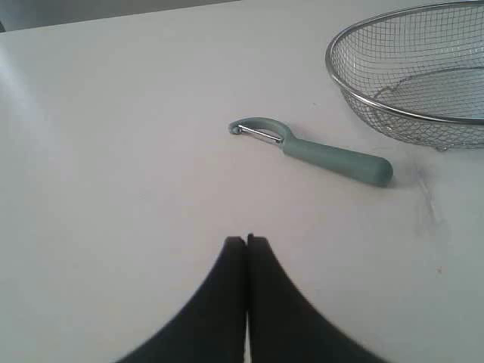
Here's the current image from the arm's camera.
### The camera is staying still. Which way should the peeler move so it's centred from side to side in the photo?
left

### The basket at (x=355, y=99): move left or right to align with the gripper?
left

